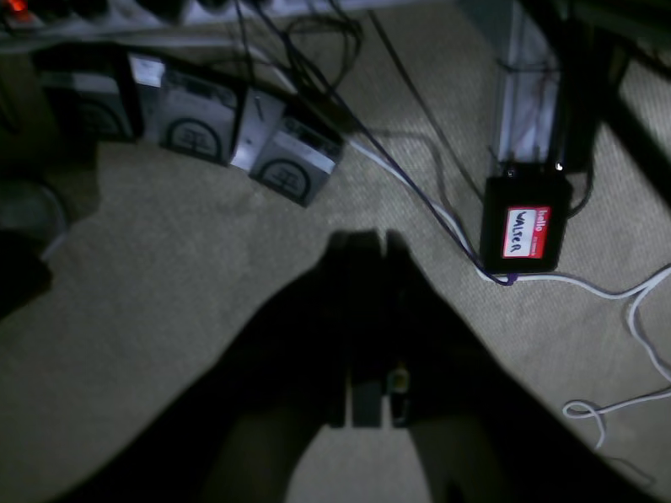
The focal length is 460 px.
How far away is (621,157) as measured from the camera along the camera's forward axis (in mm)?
600

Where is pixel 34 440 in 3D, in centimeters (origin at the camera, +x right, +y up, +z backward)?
(-71.9, -45.3, -111.6)

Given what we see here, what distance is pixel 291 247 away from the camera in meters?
0.715

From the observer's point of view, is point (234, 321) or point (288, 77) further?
point (234, 321)

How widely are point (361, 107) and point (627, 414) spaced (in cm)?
82.8

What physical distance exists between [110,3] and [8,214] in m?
0.382

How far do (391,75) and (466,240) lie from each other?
0.268 metres

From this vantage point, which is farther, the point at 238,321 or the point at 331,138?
the point at 238,321

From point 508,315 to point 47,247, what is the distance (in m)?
0.744

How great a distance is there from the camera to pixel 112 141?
23.47 inches

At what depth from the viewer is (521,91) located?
49.5 centimetres

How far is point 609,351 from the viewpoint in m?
0.803

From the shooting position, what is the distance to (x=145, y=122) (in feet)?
1.910

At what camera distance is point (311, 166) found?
1.947 feet

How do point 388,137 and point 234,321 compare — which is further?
point 234,321

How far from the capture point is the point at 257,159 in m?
0.596

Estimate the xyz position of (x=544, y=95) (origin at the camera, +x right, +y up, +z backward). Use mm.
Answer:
(230, 171, -493)

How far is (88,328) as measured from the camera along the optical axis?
86.3cm

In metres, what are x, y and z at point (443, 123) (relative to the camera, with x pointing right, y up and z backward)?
(0.138, 0.163, -0.581)

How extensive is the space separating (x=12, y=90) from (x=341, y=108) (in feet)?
1.368

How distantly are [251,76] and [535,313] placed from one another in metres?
0.581
